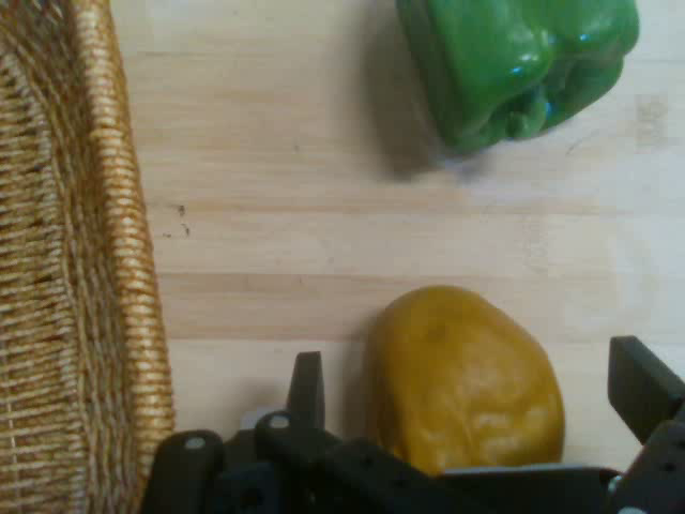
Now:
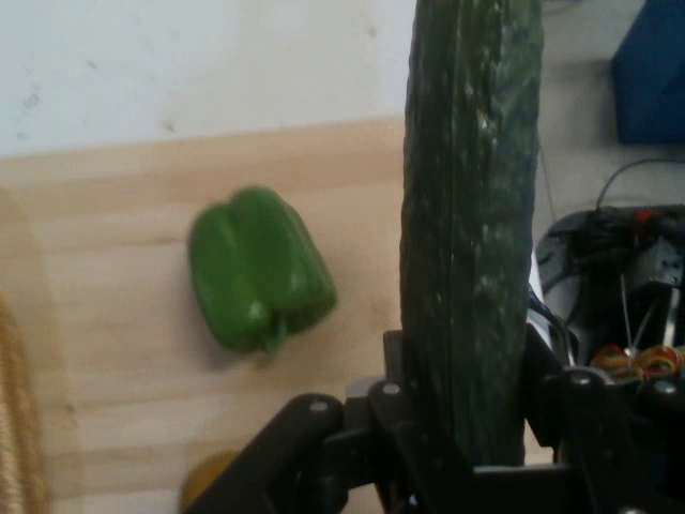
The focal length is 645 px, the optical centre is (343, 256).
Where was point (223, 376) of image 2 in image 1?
[409, 187]
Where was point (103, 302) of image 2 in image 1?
[232, 61]
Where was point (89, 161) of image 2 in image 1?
out of view
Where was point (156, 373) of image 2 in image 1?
[310, 172]
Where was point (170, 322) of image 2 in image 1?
[333, 102]
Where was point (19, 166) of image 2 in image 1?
out of view
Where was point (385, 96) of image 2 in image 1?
out of view
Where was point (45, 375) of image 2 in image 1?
[142, 156]
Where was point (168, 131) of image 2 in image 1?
out of view
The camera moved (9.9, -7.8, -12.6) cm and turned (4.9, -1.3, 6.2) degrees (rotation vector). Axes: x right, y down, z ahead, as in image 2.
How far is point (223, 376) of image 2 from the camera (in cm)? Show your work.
Same point in image 1: (409, 187)
Lens distortion: small
Corrected for the turn = (409, 187) rotated by (-4.9, 1.3, -6.2) degrees = (419, 235)
Parallax in x = 419 − 223 = 196 px
Pixels from centre = 419 − 343 = 76 px
Depth = (focal length × move right − pixels from centre × move ahead) / parallax = (645 × 9.9 − 76 × (-12.6)) / 196 = (6385.5 − (-957.6)) / 196 = 7343.1 / 196 = 37.5 cm
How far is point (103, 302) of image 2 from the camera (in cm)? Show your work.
Same point in image 1: (232, 61)
Lens distortion: small
Corrected for the turn = (232, 61) rotated by (-4.9, 1.3, -6.2) degrees = (232, 132)
Parallax in y = 132 − 302 = -170 px
Pixels from centre = 132 − 256 = -124 px
Depth = (focal length × move down − pixels from centre × move ahead) / parallax = (645 × (-7.8) − (-124) × (-12.6)) / (-170) = (-5031 − 1562.4) / (-170) = -6593.4 / (-170) = 38.8 cm
